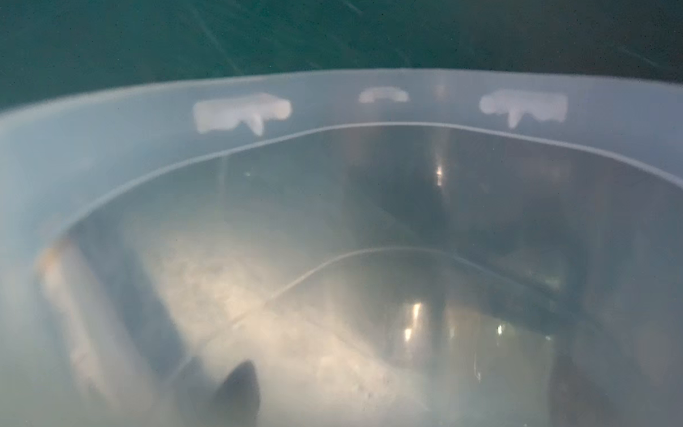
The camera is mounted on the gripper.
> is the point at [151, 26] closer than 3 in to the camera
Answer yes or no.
No.
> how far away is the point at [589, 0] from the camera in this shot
That's 4.4 in.
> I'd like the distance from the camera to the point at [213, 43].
5.5 in from the camera.
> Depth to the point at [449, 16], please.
Looks like 4.8 in.
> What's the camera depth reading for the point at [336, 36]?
It's roughly 5.2 in from the lens.
